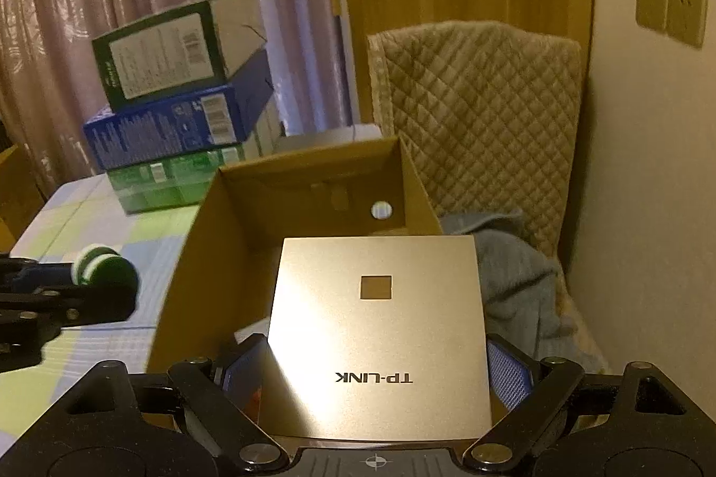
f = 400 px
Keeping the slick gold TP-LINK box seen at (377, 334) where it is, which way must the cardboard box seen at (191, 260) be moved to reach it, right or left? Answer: Right
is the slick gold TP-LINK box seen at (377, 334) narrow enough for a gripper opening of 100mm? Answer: Yes
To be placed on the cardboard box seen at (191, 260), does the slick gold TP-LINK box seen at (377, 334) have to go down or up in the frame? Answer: Up
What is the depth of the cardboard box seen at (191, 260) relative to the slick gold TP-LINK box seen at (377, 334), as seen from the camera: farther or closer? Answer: Farther
